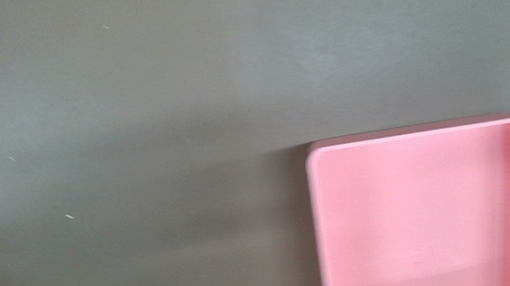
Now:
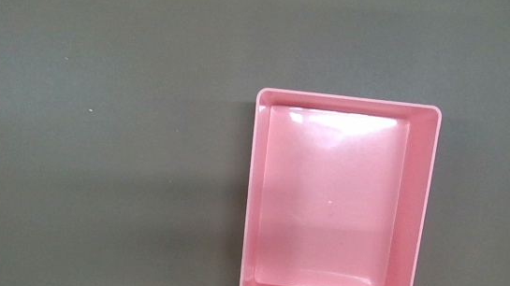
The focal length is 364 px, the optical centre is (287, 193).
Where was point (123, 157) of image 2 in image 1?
[138, 259]
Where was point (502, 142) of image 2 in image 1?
out of view
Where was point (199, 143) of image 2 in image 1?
[232, 217]
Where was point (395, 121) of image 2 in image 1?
[485, 127]
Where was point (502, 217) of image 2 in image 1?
out of view
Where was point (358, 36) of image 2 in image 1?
[417, 22]
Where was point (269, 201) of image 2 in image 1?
[339, 264]
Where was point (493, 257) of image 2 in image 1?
out of view
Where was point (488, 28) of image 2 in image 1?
out of view
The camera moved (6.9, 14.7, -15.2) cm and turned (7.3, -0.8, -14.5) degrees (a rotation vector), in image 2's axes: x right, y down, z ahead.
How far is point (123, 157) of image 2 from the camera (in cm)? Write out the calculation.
Match in image 1: (138, 259)
Lens distortion: small
With the camera's turn undone = (138, 259) rotated by (-7.3, 0.8, 14.5) degrees = (122, 267)
Shift in y = 267 - 157 = 110 px
Pixels from centre = 267 - 193 = 74 px
Depth = (focal length × move down - pixels from centre × move ahead) / shift = (364 × 14.7 - 74 × (-15.2)) / 110 = (5350.8 - (-1124.8)) / 110 = 6475.6 / 110 = 58.9 cm
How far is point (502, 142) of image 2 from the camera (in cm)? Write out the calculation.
Match in image 1: out of view, so can't triangulate
Estimated depth ≈ 56.2 cm
